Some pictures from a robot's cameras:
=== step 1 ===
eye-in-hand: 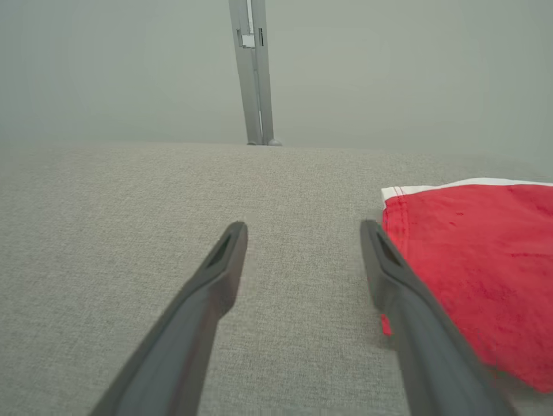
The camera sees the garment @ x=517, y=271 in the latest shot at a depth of 15.8 cm.
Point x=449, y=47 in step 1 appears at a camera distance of 56.5 cm.
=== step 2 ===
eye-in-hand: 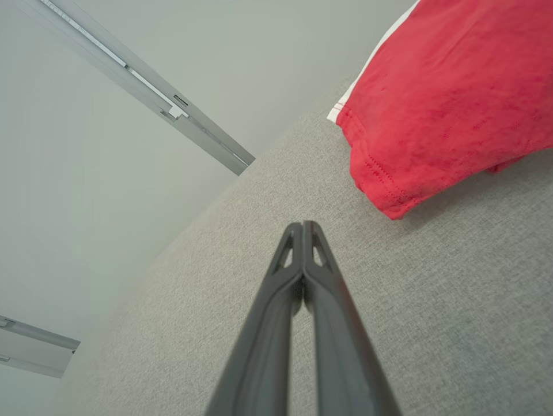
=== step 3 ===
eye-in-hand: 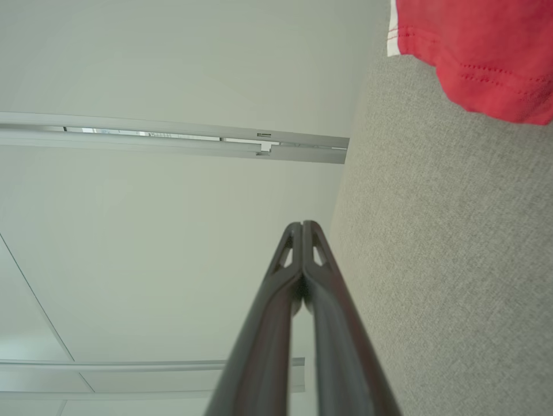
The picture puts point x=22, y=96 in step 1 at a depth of 84.3 cm.
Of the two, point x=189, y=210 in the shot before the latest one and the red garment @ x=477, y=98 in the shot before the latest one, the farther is point x=189, y=210 in the shot before the latest one.
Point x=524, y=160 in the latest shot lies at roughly 13.2 cm from the camera.
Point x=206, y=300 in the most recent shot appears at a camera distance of 103.4 cm.
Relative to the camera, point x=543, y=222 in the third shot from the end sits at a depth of 18.3 cm.
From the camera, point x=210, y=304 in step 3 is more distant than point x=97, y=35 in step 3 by 45.2 cm.
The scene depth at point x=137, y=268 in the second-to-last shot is 95.5 cm.
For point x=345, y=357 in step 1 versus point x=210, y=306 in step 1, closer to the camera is point x=210, y=306 in step 1.
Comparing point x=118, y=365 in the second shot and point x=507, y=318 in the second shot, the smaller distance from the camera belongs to point x=507, y=318 in the second shot.
